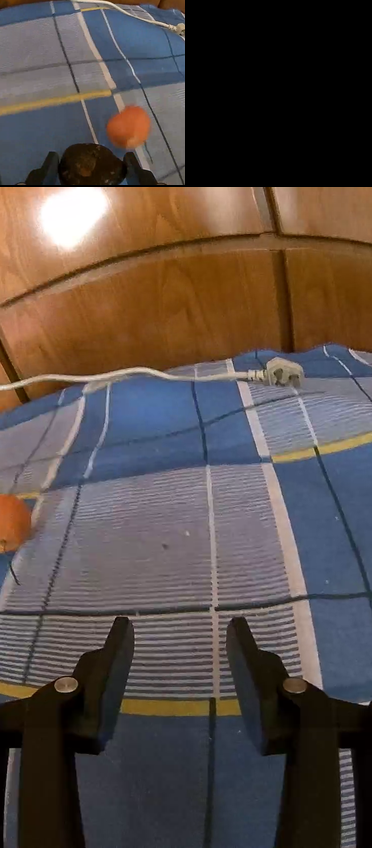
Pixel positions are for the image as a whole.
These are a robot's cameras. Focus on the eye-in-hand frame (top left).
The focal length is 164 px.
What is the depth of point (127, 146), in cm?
13.2
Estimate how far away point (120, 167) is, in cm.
10.2
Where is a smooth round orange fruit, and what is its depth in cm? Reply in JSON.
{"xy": [128, 126], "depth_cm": 12.9}
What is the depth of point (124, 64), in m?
0.206
